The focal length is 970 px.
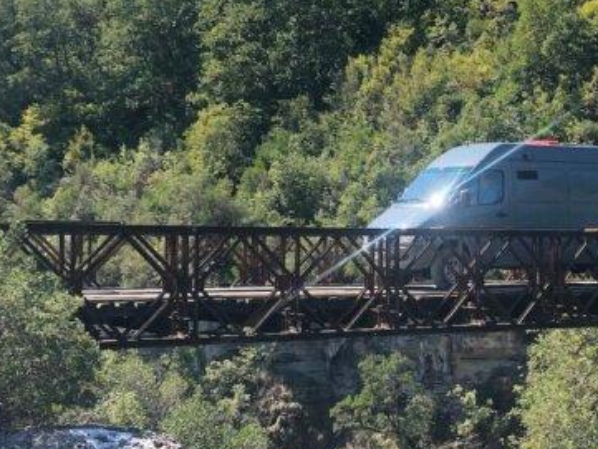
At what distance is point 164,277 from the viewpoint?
1178 centimetres

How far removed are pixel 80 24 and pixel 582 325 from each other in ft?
138

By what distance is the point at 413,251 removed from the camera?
1344cm

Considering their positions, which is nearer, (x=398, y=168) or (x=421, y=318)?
(x=421, y=318)

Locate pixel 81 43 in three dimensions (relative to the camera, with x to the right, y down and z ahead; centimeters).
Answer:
(-1063, -898, 4967)

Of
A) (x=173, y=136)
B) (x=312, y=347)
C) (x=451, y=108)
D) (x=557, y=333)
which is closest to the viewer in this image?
(x=557, y=333)

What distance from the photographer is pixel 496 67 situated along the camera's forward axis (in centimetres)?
3608

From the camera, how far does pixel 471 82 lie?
3611 centimetres

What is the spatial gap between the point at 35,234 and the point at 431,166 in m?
7.39

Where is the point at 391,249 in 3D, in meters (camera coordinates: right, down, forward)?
(1.26, 0.33, 12.99)

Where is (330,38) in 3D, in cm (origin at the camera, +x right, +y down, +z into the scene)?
(148, -849, 4436)

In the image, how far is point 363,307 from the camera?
12.7 m

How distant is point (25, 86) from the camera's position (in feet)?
154

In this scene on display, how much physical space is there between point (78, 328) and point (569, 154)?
880 centimetres

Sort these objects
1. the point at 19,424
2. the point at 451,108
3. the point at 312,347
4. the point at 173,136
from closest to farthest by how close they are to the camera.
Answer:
the point at 19,424 → the point at 312,347 → the point at 451,108 → the point at 173,136

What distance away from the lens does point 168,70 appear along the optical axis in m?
47.3

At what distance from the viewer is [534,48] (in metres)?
34.8

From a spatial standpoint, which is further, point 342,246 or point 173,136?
point 173,136

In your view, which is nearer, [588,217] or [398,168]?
[588,217]

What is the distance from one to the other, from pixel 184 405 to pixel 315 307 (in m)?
11.2

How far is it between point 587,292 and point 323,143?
2494 cm

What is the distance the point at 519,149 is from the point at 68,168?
29.6 metres

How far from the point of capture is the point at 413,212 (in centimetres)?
1543
